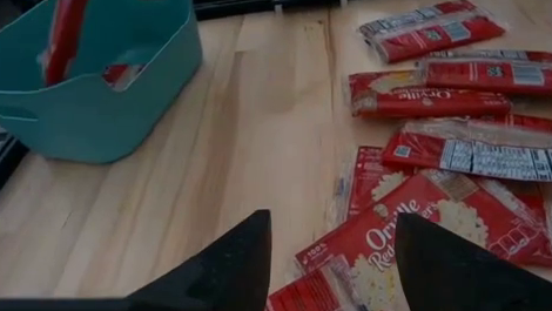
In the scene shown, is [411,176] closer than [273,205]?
Yes

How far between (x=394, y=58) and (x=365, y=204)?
0.232 metres

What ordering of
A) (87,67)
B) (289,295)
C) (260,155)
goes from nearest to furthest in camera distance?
1. (289,295)
2. (260,155)
3. (87,67)

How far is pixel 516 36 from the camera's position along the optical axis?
47.3 centimetres

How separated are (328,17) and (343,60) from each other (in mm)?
127

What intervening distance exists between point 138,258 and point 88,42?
368 mm

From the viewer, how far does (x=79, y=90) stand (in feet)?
1.246

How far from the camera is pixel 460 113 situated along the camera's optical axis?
1.194 feet

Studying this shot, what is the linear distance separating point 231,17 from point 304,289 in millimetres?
513

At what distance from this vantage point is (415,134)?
34.9 centimetres

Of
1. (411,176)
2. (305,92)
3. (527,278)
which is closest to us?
(527,278)

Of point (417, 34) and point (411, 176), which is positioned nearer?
point (411, 176)

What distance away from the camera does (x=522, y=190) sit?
303 mm

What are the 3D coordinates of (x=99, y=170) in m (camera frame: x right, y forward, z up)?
(-0.198, 0.442, -0.017)

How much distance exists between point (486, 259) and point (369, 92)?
0.353m

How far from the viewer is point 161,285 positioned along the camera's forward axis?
6.5 cm

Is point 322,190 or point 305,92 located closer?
point 322,190

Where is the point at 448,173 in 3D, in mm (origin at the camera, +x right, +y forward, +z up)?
(147, 314, -15)

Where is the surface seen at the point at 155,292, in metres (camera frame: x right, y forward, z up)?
(-0.020, 0.063, -0.022)

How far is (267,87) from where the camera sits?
1.621 feet

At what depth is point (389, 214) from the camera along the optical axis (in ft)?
0.994

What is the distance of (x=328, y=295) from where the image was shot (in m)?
0.267

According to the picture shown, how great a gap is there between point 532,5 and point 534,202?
0.371m
